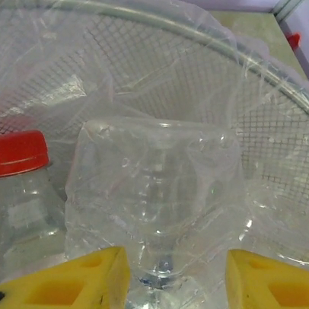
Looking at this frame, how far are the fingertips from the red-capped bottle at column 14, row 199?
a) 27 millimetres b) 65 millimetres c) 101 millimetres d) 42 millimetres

c

